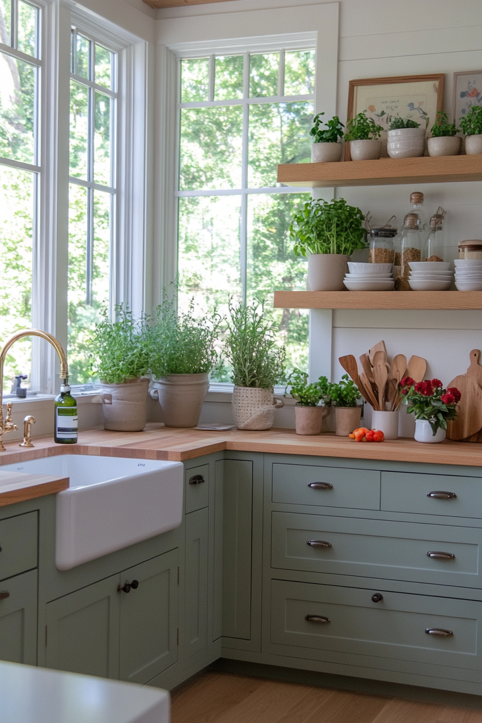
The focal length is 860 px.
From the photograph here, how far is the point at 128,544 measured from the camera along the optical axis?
2.56 m

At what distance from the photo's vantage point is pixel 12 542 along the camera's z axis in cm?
211

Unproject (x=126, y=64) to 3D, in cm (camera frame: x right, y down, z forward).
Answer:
(-53, -138, 396)

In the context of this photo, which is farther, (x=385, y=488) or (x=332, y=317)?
(x=332, y=317)

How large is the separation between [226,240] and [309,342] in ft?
2.09

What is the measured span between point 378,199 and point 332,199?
0.20 meters

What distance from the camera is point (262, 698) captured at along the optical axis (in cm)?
308

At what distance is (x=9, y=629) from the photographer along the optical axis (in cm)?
212

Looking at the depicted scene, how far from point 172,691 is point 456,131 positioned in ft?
7.92

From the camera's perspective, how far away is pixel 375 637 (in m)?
3.13

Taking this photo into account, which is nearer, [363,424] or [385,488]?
[385,488]

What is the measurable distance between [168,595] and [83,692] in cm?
229

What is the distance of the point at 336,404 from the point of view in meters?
3.59

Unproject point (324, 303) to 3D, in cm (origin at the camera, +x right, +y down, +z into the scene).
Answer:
(34, -24, 356)

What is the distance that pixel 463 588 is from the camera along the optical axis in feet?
9.89

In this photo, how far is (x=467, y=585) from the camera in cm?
301

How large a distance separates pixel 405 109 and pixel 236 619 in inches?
86.8

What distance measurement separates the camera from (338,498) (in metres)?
3.16

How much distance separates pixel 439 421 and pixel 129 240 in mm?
1687

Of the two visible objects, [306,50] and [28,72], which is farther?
[306,50]

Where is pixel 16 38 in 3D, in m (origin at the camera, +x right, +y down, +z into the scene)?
(-0.84, -1.21, 3.17)
